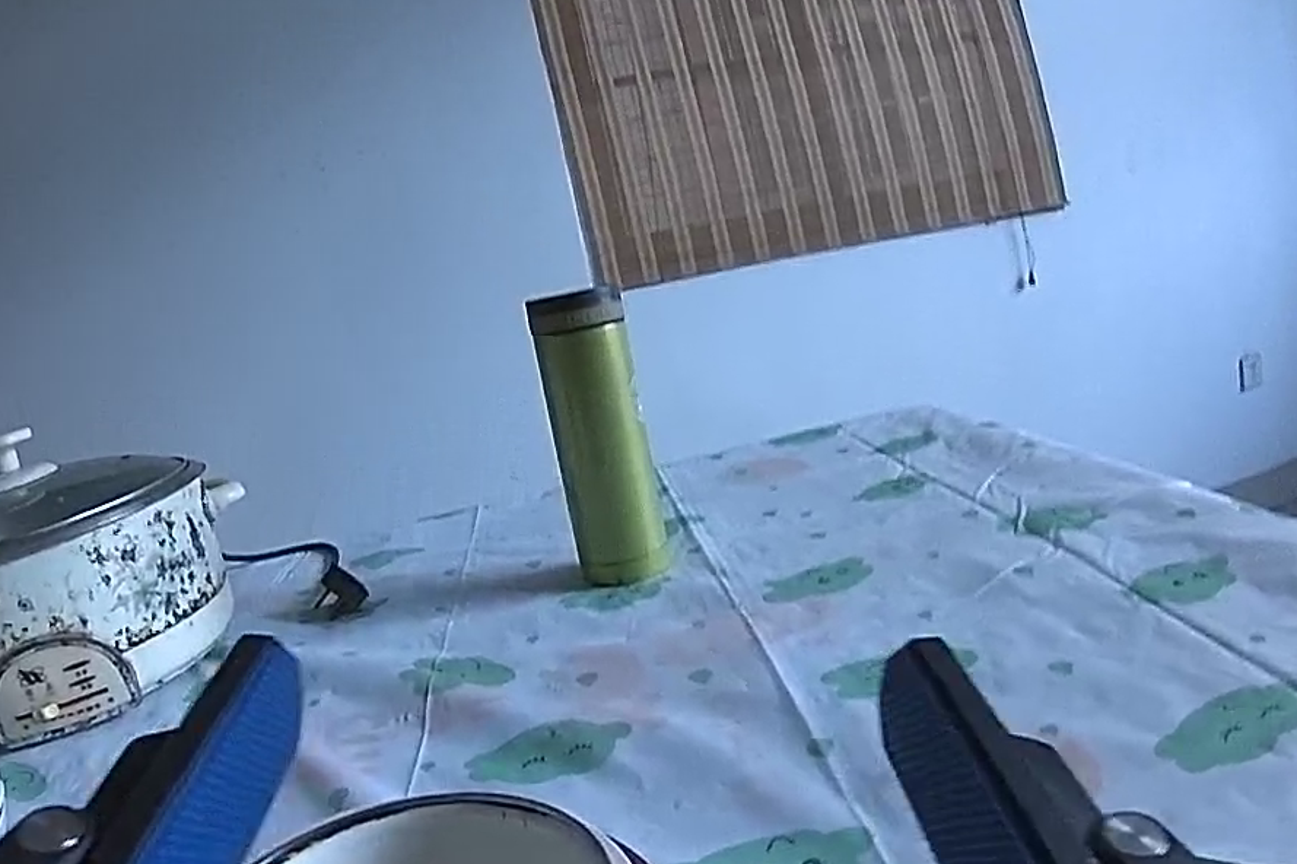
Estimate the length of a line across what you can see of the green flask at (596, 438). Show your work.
Actual size ≈ 5.7 cm
Edges: (556, 446), (645, 429)
Apparent size = √((645 − 556)² + (446 − 429)²) = 91 px
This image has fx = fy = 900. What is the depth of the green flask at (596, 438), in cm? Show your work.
Depth = focal length × actual size / apparent size = 900 × 5.7 / 91 = 56.4 cm
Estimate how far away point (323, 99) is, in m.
1.820
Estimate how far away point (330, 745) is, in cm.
40.8
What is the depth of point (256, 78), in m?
1.802
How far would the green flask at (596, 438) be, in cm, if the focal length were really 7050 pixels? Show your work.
Depth = focal length × actual size / apparent size = 7050 × 5.7 / 91 = 441.6 cm
